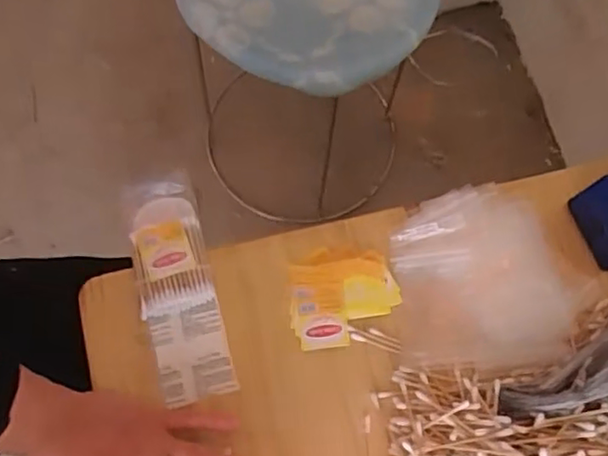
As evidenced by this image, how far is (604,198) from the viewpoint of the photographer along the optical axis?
490mm

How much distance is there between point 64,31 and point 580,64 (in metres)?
0.928

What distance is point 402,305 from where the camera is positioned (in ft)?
1.667

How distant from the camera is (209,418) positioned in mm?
458

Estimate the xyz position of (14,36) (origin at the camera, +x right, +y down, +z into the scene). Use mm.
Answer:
(-539, -356, 1133)

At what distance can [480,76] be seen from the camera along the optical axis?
1.121m

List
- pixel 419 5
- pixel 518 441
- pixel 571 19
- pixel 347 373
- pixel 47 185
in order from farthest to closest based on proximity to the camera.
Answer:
1. pixel 47 185
2. pixel 571 19
3. pixel 419 5
4. pixel 347 373
5. pixel 518 441

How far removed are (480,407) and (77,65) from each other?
3.160 feet

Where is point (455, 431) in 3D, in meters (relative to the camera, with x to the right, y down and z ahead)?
(0.111, 0.150, 0.449)

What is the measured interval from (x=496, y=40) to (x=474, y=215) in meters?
0.736

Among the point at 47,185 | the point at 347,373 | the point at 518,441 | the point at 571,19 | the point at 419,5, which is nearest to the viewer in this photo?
the point at 518,441

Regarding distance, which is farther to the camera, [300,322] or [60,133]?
[60,133]

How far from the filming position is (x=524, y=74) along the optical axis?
1.106 meters

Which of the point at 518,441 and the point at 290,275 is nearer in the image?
the point at 518,441

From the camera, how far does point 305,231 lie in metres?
0.534

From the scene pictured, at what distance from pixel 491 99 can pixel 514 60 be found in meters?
0.086

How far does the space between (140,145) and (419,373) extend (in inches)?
29.86

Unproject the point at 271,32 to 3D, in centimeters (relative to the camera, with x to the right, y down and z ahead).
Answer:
(-3.7, -22.1, 69.2)

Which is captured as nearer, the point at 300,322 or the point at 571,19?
the point at 300,322

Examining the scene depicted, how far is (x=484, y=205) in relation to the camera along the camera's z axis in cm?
52.2

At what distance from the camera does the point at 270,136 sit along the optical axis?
113.6 cm

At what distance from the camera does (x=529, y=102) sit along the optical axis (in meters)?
1.088

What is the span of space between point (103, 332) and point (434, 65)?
2.805ft
